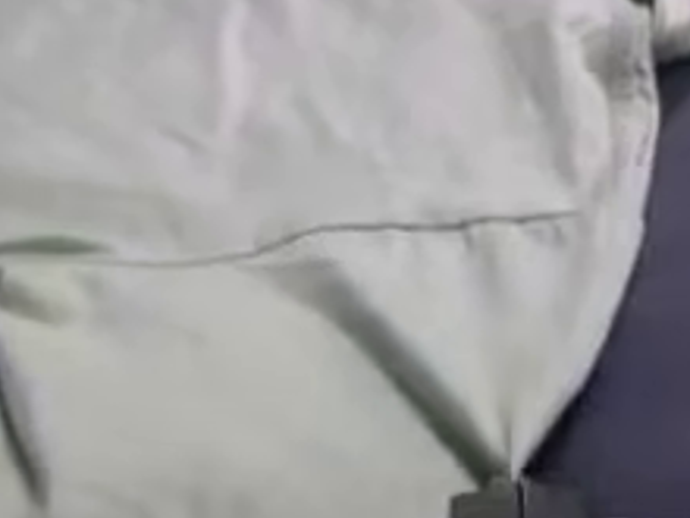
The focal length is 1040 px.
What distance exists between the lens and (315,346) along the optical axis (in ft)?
0.936

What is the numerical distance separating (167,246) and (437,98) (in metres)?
0.106

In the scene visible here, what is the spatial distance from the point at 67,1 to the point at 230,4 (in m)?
0.077

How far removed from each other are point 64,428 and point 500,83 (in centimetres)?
18.6

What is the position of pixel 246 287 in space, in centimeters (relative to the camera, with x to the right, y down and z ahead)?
(-2.8, 0.8, 30.5)

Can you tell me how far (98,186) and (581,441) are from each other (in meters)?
0.184

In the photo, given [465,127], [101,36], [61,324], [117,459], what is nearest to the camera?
[117,459]

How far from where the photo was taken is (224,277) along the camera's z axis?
12.12 inches

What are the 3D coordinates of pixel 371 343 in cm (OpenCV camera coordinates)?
(0.8, 2.3, 28.1)

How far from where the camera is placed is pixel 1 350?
294mm

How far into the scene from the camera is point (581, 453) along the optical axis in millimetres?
251

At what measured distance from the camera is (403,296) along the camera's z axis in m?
0.286

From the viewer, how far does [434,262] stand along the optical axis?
298 millimetres

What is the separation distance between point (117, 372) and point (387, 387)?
73 mm

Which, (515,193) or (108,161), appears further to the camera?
(108,161)

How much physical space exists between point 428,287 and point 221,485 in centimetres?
7.9

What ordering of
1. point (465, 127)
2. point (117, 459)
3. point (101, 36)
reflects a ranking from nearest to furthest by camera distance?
point (117, 459), point (465, 127), point (101, 36)

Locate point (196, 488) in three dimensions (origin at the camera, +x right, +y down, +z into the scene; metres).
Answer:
(-0.035, 0.055, 0.256)

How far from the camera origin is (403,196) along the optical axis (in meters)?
0.323

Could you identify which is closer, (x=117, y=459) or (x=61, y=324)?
(x=117, y=459)

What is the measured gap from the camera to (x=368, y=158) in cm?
34.2

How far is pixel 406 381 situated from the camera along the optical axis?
0.887 ft
